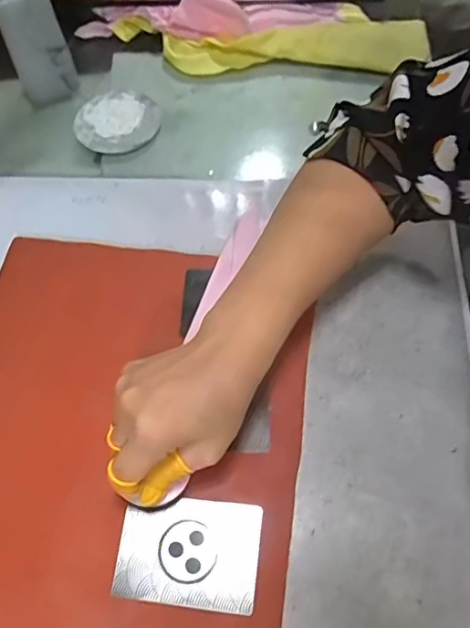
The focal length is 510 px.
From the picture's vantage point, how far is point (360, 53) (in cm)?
55.9

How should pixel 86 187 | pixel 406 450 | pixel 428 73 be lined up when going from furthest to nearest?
pixel 86 187, pixel 406 450, pixel 428 73

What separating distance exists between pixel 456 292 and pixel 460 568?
20.0 centimetres

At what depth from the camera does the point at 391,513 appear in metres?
0.338

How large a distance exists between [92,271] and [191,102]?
229 mm

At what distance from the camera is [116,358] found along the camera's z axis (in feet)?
1.282

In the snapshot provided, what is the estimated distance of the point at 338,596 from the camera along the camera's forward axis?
313 millimetres

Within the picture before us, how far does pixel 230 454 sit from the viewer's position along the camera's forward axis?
1.134 feet

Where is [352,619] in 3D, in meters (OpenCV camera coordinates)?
(0.072, 0.187, 0.307)

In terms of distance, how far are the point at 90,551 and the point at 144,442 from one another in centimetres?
11.7

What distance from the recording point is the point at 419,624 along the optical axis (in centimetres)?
30.5

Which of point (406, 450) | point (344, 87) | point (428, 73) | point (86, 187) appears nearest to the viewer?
point (428, 73)

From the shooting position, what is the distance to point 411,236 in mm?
433

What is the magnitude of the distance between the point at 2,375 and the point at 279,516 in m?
0.230

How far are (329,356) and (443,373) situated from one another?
0.082 m

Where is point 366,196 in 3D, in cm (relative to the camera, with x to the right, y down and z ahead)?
(8.1, -7.2, 32.8)

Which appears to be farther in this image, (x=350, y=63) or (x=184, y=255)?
(x=350, y=63)

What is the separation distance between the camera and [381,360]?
1.285ft

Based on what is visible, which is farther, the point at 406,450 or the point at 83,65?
the point at 83,65

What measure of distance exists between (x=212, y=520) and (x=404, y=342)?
0.195m

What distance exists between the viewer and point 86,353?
39.3 cm

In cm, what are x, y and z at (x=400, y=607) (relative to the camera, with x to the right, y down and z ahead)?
(10.1, 18.0, 31.0)

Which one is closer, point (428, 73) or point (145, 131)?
point (428, 73)
